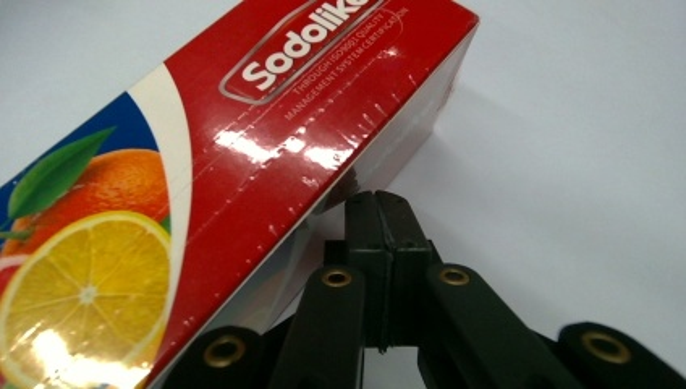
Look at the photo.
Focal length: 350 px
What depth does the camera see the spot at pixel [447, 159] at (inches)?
Somewhere near 5.5 in.
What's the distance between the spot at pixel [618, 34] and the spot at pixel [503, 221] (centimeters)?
The distance is about 11.7 cm.
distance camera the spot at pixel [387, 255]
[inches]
About 3.0 in.
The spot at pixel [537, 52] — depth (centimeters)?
Around 16.1 cm.
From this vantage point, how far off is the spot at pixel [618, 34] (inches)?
Around 6.5 in.
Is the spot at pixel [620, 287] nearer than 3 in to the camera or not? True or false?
False
